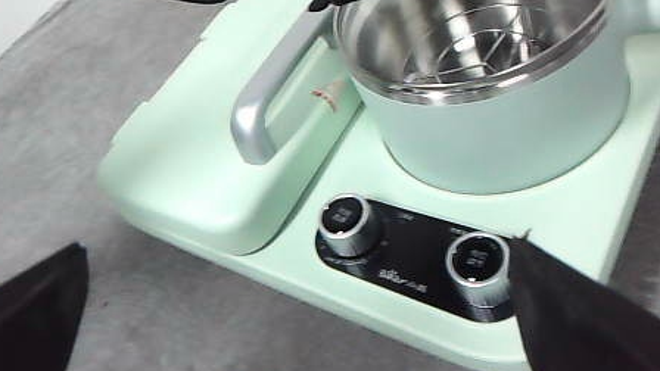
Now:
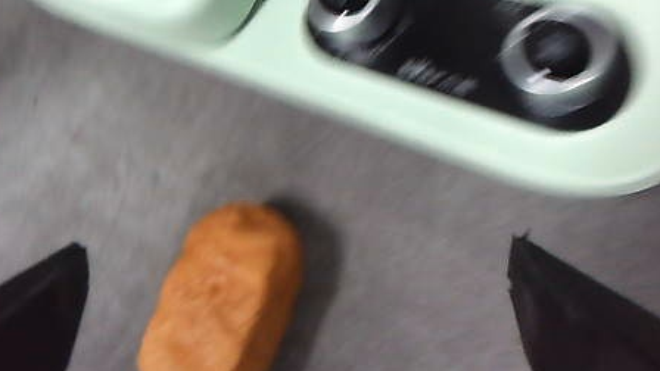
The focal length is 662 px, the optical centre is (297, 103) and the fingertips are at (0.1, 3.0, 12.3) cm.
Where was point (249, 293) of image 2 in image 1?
out of view
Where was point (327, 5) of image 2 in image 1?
[329, 227]
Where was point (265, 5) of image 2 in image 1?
[288, 227]
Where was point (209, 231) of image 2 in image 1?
out of view
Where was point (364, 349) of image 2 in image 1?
out of view
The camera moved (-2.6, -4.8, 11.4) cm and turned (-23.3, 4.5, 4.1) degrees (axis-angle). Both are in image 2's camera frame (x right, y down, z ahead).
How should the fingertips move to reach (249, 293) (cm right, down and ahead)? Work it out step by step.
In image 1: out of view, so can't triangulate
Depth by eye: about 27.2 cm
Right of the camera = (x - centre x) * depth / focal length = (249 - 297) * 27.2 / 662 = -2.0 cm
Down from the camera = (y - centre y) * depth / focal length = (293 - 103) * 27.2 / 662 = 7.8 cm
From the fingertips = (right, down, depth) - fingertips = (-2.0, 7.8, 27.2) - (0.1, 3.0, 12.3) = (-2.1, 4.8, 14.9) cm
Is that point where the fingertips would close? no
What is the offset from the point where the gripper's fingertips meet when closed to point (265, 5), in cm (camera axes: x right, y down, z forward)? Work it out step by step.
In image 1: (288, 227)
Lens distortion: small
Corrected for the turn = (288, 227) rotated by (23.3, -4.5, -4.1) degrees = (234, -44)
Disparity in y = -44 - 5 = -49 px
Pixels from centre = -44 - 103 = -147 px
Depth = (focal length * move down - pixels from centre * move ahead) / disparity = (662 * (-4.8) - (-147) * 11.4) / (-49) = (-3177.6 - (-1675.8)) / (-49) = -1501.8 / (-49) = 30.6 cm
Right of the camera = (x - centre x) * depth / focal length = (265 - 297) * 30.6 / 662 = -1.5 cm
Down from the camera = (y - centre y) * depth / focal length = (5 - 103) * 30.6 / 662 = -4.5 cm
From the fingertips = (right, down, depth) - fingertips = (-1.5, -4.5, 30.6) - (0.1, 3.0, 12.3) = (-1.6, -7.5, 18.3) cm
Is that point where the fingertips would close? no
